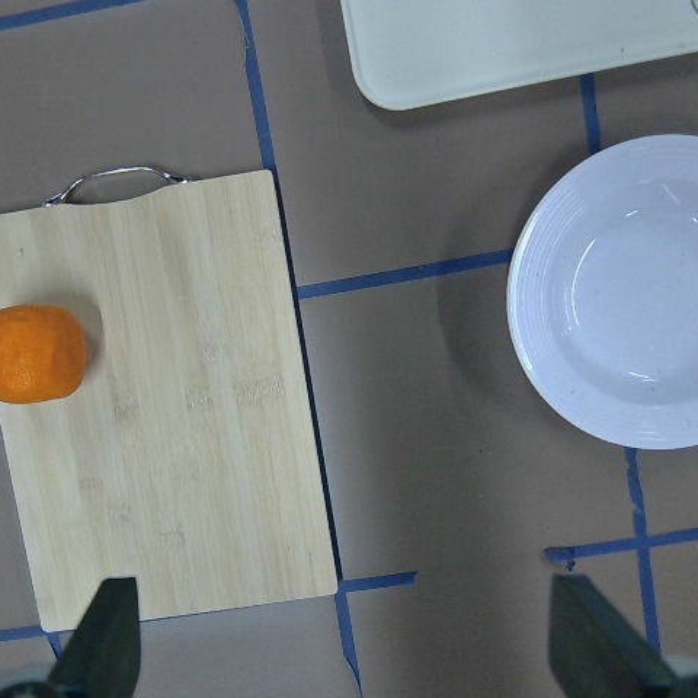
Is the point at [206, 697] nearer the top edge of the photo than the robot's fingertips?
no

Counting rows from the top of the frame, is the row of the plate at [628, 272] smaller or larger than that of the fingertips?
smaller

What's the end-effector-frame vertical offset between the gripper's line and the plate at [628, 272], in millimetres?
up: 77 mm

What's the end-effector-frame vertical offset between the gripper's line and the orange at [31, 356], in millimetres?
up: 21 mm

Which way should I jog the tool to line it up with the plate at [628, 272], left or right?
right

